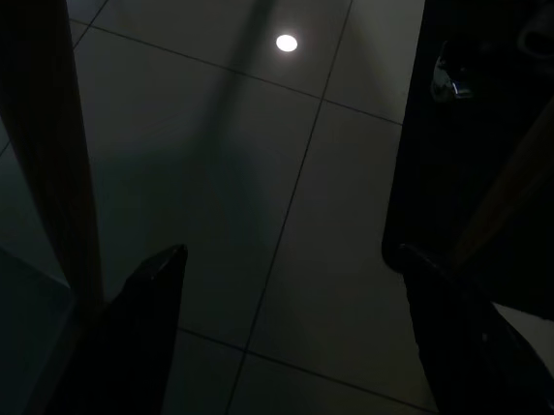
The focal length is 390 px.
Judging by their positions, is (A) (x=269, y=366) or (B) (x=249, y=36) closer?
(A) (x=269, y=366)

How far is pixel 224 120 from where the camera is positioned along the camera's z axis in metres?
0.851

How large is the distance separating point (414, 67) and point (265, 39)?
37.6 cm

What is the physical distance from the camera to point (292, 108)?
884 mm

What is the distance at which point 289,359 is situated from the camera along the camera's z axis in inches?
26.42

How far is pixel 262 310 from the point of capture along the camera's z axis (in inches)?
27.52

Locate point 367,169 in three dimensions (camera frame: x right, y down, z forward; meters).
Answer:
(0.197, -0.082, 0.851)

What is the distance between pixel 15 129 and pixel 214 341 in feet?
1.688

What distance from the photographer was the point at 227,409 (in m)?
0.625

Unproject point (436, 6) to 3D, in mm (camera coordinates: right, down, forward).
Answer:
(441, -558, 1083)

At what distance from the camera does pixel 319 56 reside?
0.951 meters

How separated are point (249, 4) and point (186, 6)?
0.158 metres

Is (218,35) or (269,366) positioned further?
(218,35)

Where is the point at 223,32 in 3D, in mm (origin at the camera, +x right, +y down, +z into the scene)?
(-130, -423, 933)

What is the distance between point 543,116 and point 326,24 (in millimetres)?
673

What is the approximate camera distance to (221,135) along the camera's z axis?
32.99 inches

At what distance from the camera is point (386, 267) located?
2.525 ft

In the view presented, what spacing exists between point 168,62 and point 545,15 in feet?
3.395

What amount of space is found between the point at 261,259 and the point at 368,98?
472 millimetres

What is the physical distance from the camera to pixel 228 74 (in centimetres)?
89.4
